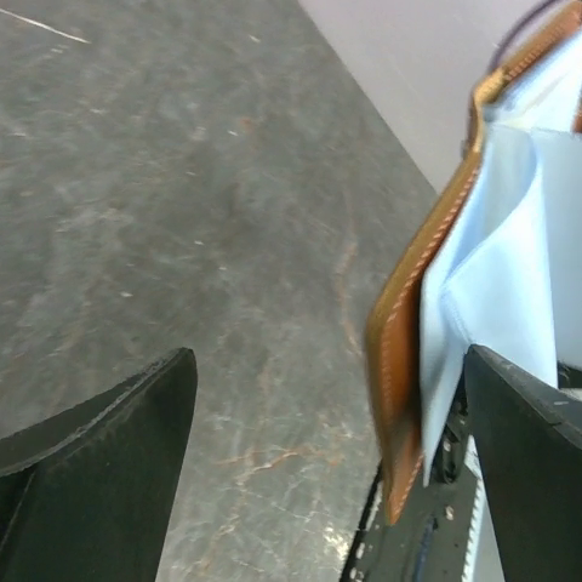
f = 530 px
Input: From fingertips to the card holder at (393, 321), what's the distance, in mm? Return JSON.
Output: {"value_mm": 53}
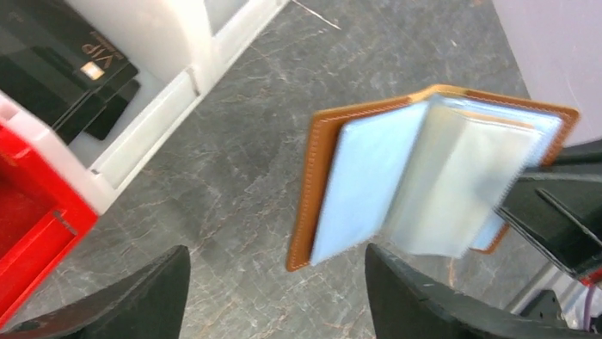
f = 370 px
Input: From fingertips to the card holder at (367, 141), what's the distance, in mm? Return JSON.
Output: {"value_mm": 75}
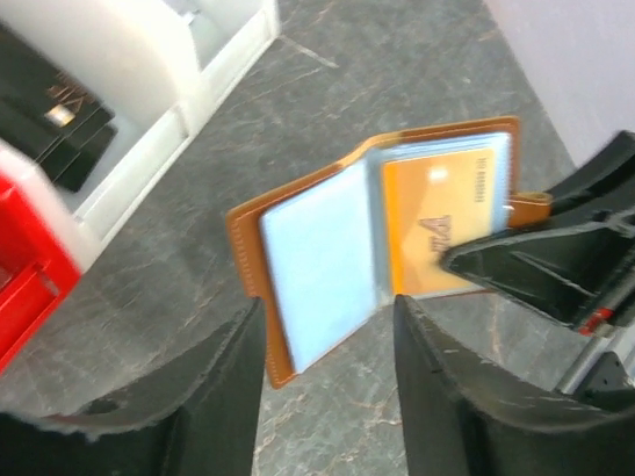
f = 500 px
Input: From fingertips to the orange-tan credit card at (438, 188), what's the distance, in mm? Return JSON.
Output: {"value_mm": 116}
